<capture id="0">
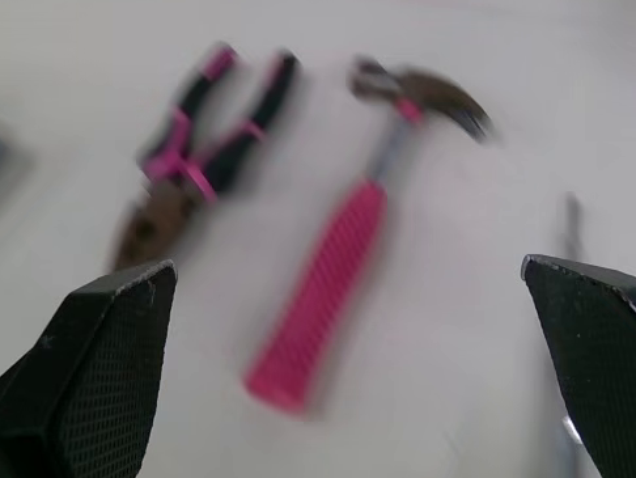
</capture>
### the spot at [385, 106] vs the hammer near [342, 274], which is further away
It's the spot at [385, 106].

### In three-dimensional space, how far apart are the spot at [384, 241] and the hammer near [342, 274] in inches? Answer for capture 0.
Approximately 0.9 inches.

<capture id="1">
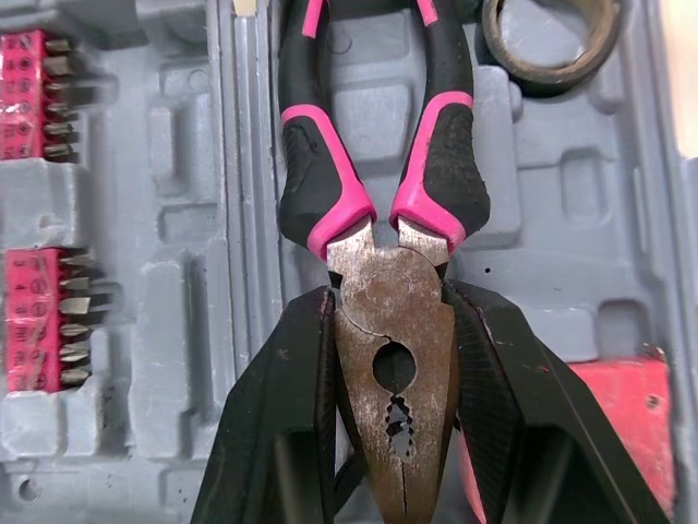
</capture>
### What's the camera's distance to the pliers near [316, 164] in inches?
4.0 inches.

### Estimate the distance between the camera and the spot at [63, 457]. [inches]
Approximately 5.4 inches.

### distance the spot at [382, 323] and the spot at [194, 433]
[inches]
~3.3 inches

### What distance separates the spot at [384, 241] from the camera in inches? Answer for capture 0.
It's 8.0 inches away.

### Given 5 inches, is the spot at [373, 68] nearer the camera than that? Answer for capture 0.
Nope.

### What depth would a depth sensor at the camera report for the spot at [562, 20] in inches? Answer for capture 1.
I'd estimate 5.2 inches.

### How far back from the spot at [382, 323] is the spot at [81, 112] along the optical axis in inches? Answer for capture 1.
Roughly 2.8 inches farther from the camera.

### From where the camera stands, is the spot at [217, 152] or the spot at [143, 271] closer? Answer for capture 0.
Going with the spot at [143, 271].

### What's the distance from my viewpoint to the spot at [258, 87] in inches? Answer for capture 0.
It's 10.3 inches away.

